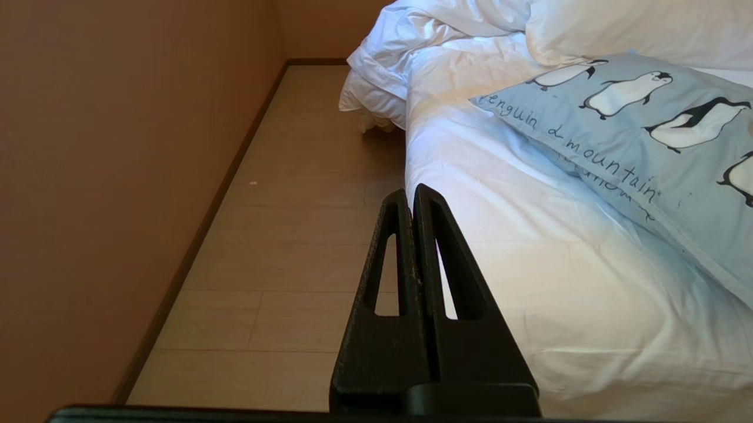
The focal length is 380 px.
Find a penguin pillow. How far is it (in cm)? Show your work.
Location: (639, 122)
Opposite edges: (611, 203), (706, 74)
Apparent size = √((706 − 611)² + (203 − 74)²) = 160 px
True size ≈ 23.6 cm
Distance from the camera = focal length × true size / apparent size = 380 × 23.6 / 160 = 56.0 cm
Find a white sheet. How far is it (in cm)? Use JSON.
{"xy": [631, 329], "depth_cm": 45.6}
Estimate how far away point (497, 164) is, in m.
0.682
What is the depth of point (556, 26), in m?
1.015
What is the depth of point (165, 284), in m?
1.164
